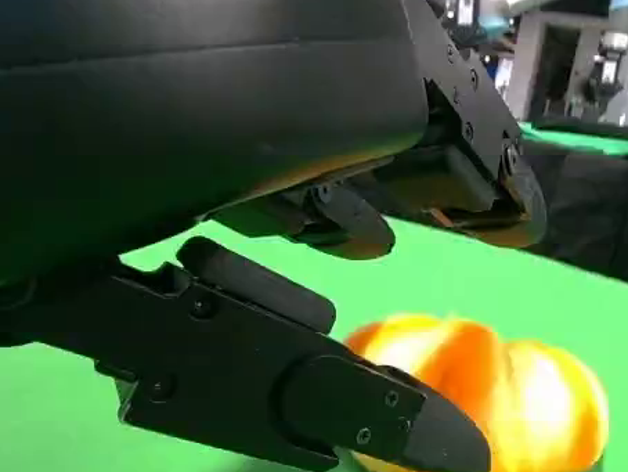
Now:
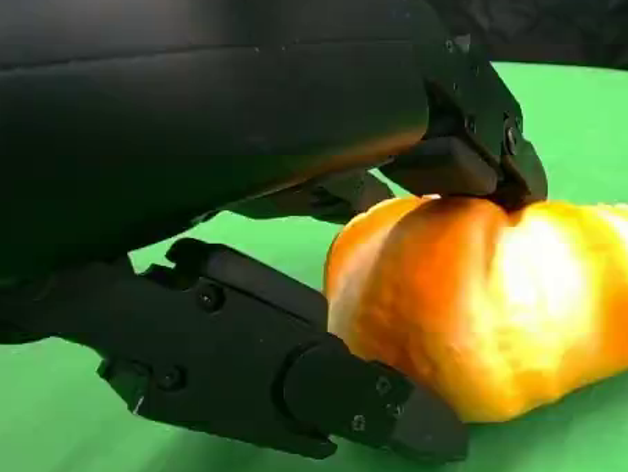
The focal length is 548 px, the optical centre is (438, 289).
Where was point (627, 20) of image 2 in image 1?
[562, 224]
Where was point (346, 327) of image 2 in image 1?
hidden
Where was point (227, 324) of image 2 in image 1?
on the gripper
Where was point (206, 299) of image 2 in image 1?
on the gripper
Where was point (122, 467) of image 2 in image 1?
out of view
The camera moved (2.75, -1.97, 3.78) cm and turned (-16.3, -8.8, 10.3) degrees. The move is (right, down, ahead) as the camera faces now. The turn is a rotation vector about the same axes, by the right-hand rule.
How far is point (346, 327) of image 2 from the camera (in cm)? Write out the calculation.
In image 1: hidden, so can't triangulate
Depth by eye ≈ 13.2 cm
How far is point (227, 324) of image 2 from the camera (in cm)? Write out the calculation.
In image 1: it moves with the camera, so can't triangulate
Depth by eye ≈ 8.5 cm
